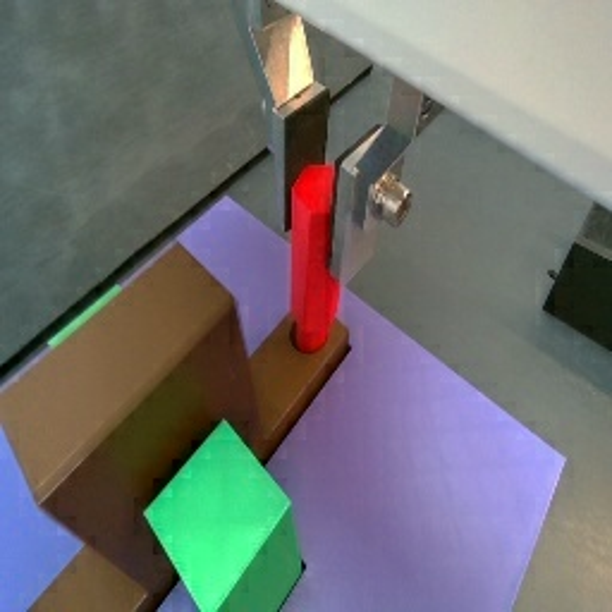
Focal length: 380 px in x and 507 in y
Say the depth of pixel <309, 132>.
[1] 6.7 cm
[2] 3.2 cm
[3] 13.9 cm
3
Give me the depth of pixel <304, 72>.
[1] 13.2 cm
[2] 6.1 cm
[3] 2.8 cm
1
Which object, pixel <166, 567> or pixel <256, 180>, has more distance to the camera?
[1] pixel <166, 567>
[2] pixel <256, 180>
2
Please report the distance between the lens and pixel <94, 96>.
[1] 13.9 cm
[2] 20.6 cm
[3] 30.6 cm
3
What's the camera depth reading for pixel <472, 438>?
[1] 26.7 cm
[2] 16.6 cm
2
Measure how far pixel <472, 438> and pixel <304, 72> are from each other.
[1] 6.2 cm
[2] 2.9 cm
[3] 13.4 cm
3
